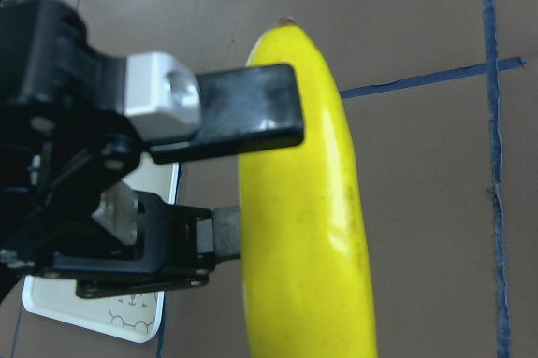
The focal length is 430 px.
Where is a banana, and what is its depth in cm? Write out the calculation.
Position in the image: (305, 255)
Endpoints: (241, 207), (359, 198)
Apparent size = sqrt((359 - 241)**2 + (207 - 198)**2) = 118 px
Actual size ~ 3.8 cm
Distance from the camera = focal length * actual size / apparent size = 430 * 3.8 / 118 = 13.8 cm
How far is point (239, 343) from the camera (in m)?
0.482
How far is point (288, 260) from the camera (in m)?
0.127
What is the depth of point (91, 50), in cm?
10.8
